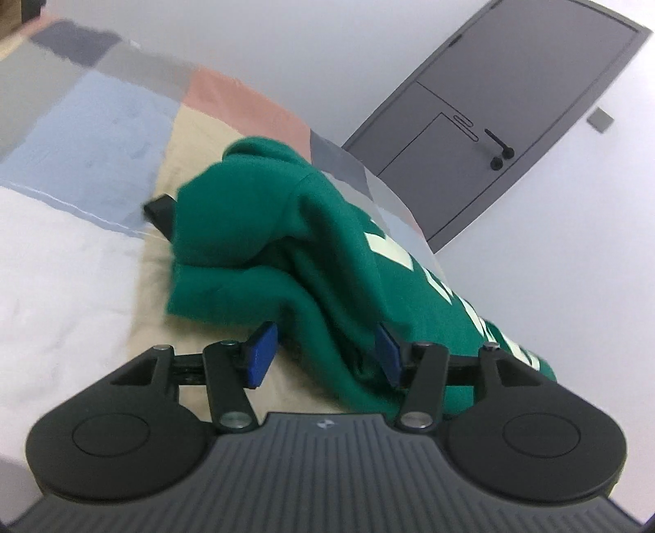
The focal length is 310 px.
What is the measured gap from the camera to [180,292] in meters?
0.18

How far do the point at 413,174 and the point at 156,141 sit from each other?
1.23 m

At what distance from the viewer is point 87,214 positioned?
7.82 inches

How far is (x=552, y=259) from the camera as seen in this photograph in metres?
0.86

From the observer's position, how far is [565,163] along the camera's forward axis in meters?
0.86

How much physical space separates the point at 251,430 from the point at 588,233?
1148mm

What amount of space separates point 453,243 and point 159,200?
110.4cm

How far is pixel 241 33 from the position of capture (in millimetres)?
1026

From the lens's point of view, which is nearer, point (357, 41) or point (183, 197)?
point (183, 197)

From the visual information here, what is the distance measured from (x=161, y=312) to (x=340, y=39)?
1523mm

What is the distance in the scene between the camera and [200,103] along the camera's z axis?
0.38m

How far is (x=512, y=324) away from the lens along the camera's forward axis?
0.92 meters

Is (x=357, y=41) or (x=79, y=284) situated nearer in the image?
(x=79, y=284)

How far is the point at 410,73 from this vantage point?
1.46 m

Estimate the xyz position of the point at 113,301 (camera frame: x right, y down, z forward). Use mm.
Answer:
(-154, 25, 177)

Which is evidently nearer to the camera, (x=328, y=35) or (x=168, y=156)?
(x=168, y=156)

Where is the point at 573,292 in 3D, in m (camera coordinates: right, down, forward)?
(0.796, 0.084, 0.778)

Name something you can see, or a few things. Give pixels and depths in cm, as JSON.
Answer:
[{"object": "patchwork bedspread", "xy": [94, 135], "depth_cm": 24.1}, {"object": "green sweatshirt", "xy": [254, 229], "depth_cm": 18.6}, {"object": "grey door", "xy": [491, 122], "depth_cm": 110.4}]
